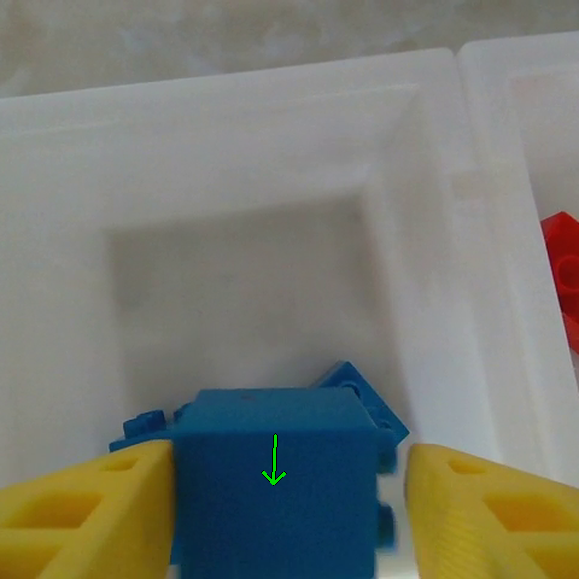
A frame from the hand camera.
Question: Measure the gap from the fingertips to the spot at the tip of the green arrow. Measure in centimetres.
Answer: 1.0 centimeters

